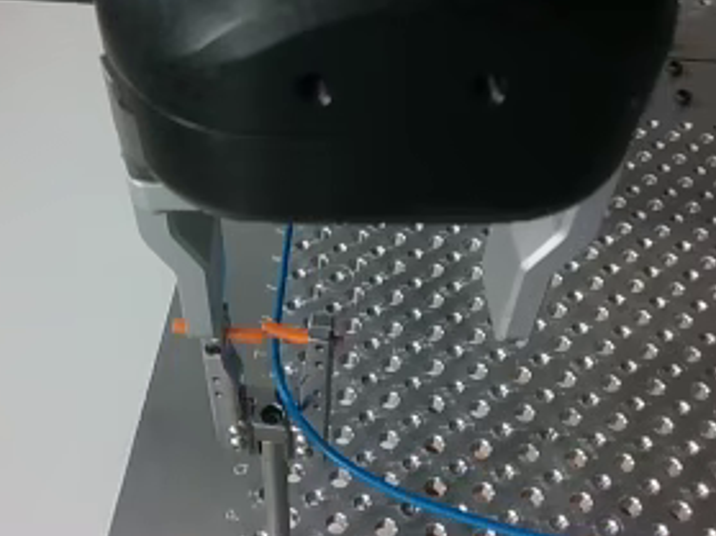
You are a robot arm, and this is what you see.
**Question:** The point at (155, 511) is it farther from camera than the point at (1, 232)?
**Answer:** no

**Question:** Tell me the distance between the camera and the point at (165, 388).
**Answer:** I'd say 35.5 centimetres.

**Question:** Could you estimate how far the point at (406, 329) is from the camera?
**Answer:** I'd estimate 38.3 centimetres.

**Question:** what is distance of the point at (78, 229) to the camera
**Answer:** The point at (78, 229) sits about 42.0 centimetres away.

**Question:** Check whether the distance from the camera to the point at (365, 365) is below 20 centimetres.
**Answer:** no

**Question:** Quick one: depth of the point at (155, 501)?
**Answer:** The depth is 32.0 centimetres.

